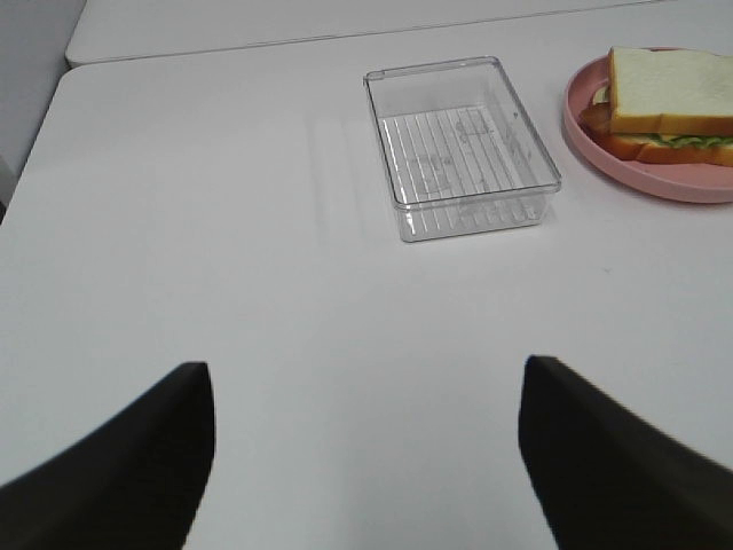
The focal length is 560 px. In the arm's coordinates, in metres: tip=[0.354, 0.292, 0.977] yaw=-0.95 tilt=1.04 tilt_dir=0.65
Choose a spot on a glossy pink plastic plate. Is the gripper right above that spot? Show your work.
Glossy pink plastic plate: pixel (678, 182)
Where the gripper would land: below the image
Gap right in the image ≈ 0.253 m
Gap up in the image ≈ 0.284 m
Image right, in the arm's axes = (cos(yaw), sin(yaw)) = (cos(-0.95), sin(-0.95)) = (0.582, -0.813)
Image up, in the arm's axes = (-sin(yaw), cos(yaw)) = (0.813, 0.582)
Move = gap right * image right + gap up * image up = 0.253 * (0.582, -0.813) + 0.284 * (0.813, 0.582) = (0.378, -0.040) m
New position = tip + move = (0.354, 0.292) + (0.378, -0.040) = (0.732, 0.252) m
Distance to move = sqrt(0.378^2 + (-0.040)^2) = 0.380 m
Lined up (within 0.02 m)? 0.380 >= 0.02, so no
